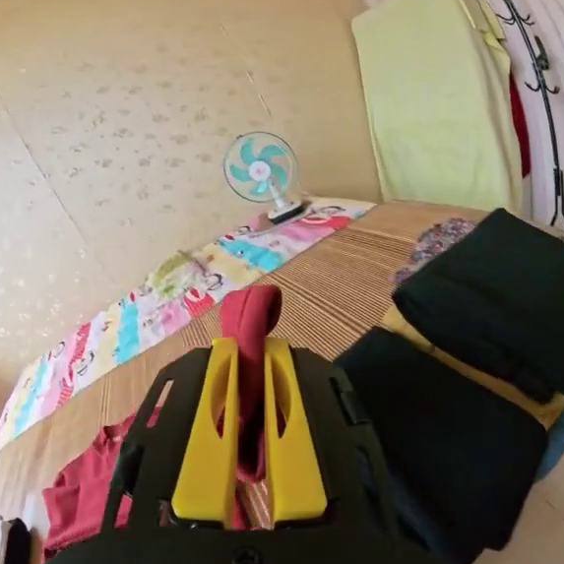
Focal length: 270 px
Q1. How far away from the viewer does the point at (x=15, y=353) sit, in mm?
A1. 1247 millimetres.

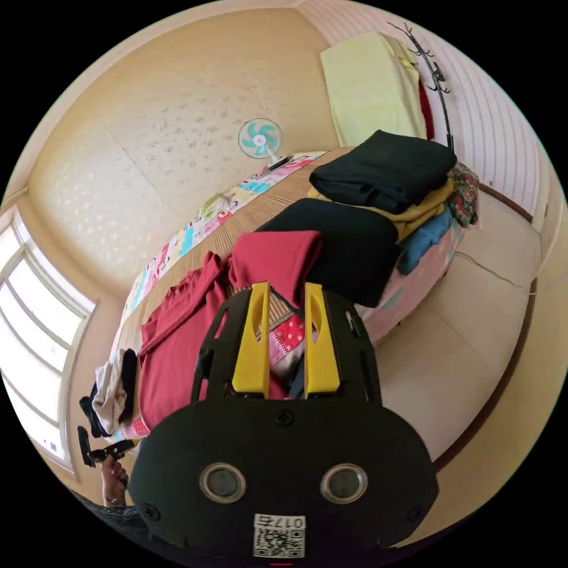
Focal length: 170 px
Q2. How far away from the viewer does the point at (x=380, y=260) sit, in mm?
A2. 238 millimetres.

